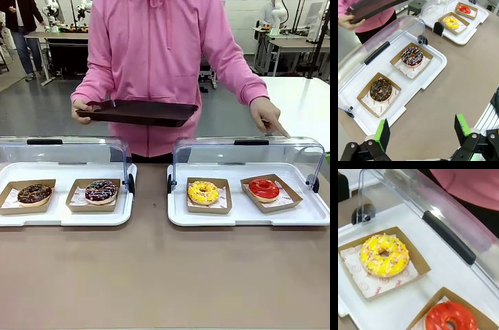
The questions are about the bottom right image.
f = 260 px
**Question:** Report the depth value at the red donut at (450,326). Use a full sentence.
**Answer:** The distance from the camera to the red donut at (450,326) is 443 millimeters.

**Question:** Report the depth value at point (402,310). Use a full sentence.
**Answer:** The distance from the camera to point (402,310) is 461 millimeters.

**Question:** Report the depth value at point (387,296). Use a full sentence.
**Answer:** The distance from the camera to point (387,296) is 472 millimeters.

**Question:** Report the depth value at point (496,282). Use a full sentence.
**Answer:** The distance from the camera to point (496,282) is 311 millimeters.

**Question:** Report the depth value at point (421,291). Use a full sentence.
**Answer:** The distance from the camera to point (421,291) is 495 millimeters.

